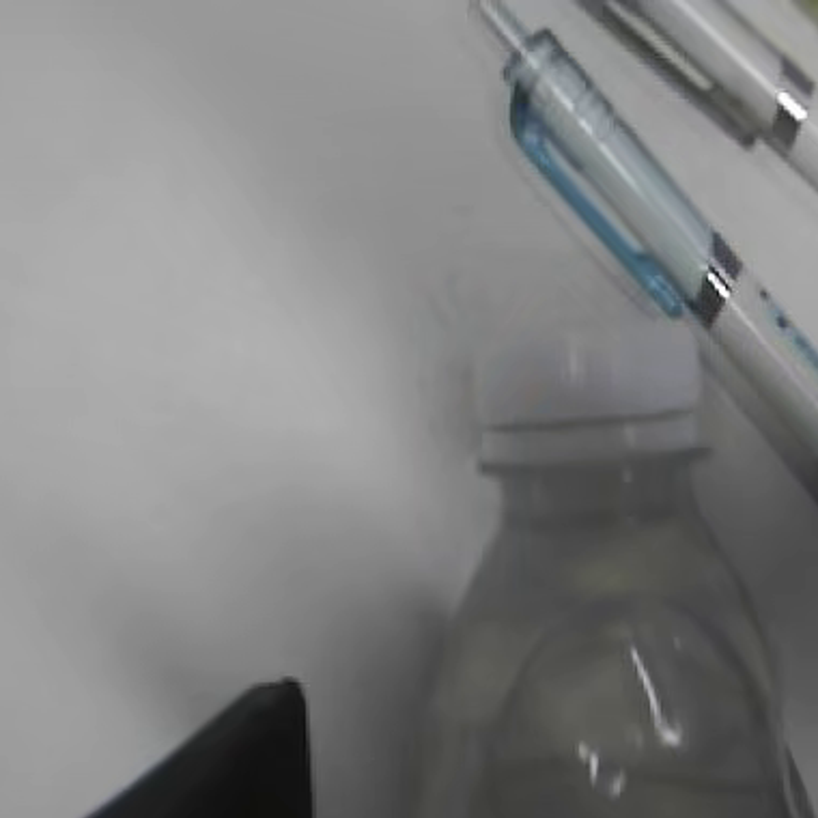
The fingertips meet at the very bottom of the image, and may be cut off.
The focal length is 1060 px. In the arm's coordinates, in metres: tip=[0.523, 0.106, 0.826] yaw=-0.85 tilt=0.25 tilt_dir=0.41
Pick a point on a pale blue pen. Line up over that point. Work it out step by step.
Pale blue pen: pixel (573, 134)
Where the gripper would land: (538, 639)
Gap right in the image: about 0.006 m
Gap up in the image: about 0.085 m
Image right, in the arm's axes = (cos(yaw), sin(yaw)) = (cos(-0.85), sin(-0.85)) = (0.660, -0.751)
Image up, in the arm's axes = (-sin(yaw), cos(yaw)) = (0.751, 0.660)
Move = gap right * image right + gap up * image up = 0.006 * (0.660, -0.751) + 0.085 * (0.751, 0.660) = (0.068, 0.052) m
New position = tip + move = (0.523, 0.106) + (0.068, 0.052) = (0.591, 0.158) m
Distance to move = sqrt(0.068^2 + 0.052^2) = 0.086 m
Already lined up (within 0.02 m)? 0.086 >= 0.02, so no
